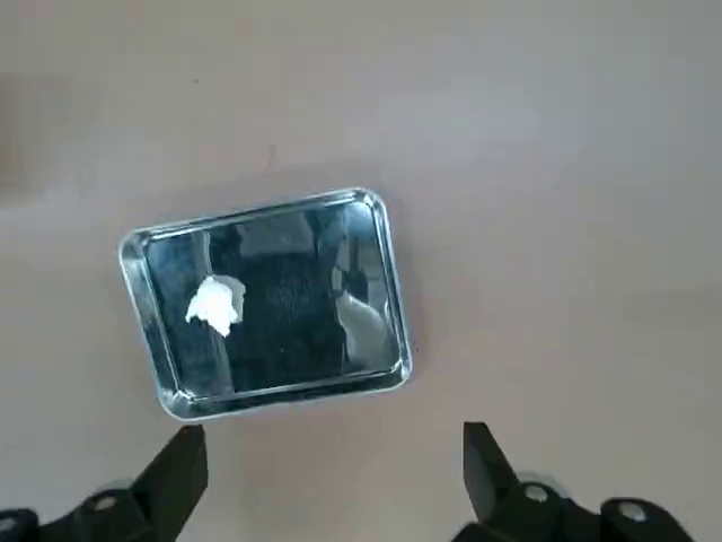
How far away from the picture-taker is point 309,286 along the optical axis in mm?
435

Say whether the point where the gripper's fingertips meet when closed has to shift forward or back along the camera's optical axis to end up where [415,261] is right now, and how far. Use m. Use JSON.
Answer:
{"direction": "forward", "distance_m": 0.276}

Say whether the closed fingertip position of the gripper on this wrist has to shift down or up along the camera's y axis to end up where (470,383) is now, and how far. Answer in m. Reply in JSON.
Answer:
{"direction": "down", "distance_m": 0.060}

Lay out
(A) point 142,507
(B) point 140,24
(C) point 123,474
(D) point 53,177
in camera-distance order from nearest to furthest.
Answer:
1. (A) point 142,507
2. (B) point 140,24
3. (D) point 53,177
4. (C) point 123,474

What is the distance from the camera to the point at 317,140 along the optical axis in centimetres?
41.4

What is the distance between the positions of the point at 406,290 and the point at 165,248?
0.244 m

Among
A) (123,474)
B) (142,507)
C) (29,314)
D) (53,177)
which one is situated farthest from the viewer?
(123,474)

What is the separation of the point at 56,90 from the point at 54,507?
0.459 meters

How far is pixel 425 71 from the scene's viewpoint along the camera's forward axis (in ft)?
1.304

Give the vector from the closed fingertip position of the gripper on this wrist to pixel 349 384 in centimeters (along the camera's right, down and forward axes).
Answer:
(-0.5, 6.1, 29.8)

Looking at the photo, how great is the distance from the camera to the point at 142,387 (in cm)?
47.1

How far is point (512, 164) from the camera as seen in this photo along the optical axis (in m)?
0.410

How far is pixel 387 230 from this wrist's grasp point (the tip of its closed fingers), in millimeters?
286

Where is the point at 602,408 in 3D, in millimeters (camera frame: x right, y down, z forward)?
(251, 141, 452)

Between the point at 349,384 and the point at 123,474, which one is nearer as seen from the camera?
the point at 349,384

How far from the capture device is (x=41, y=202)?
43.7 centimetres

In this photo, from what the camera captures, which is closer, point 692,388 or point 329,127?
point 329,127

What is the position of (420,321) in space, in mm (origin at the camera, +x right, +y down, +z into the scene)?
(58, 49, 443)

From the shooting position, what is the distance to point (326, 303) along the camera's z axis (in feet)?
1.437

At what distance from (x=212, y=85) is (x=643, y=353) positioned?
1.637ft

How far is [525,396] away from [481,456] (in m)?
0.375

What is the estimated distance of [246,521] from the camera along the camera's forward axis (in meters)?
0.498

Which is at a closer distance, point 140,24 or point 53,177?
point 140,24

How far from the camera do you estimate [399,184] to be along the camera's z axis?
418 mm

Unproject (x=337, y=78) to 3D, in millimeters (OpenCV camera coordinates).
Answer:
(-23, -180, 402)

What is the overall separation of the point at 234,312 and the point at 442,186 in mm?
242

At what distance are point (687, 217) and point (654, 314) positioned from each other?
98 mm
